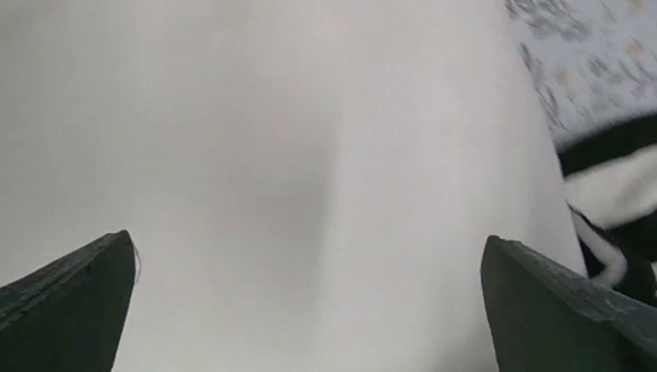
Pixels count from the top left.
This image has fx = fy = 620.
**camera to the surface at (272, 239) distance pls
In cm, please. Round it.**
23 centimetres

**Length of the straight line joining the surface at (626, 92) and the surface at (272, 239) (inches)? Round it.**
17 inches

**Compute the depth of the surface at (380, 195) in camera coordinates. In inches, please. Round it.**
9 inches

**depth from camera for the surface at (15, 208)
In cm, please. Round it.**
22 centimetres

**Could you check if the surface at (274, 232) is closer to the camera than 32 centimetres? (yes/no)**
yes

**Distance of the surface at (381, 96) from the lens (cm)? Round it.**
24 centimetres

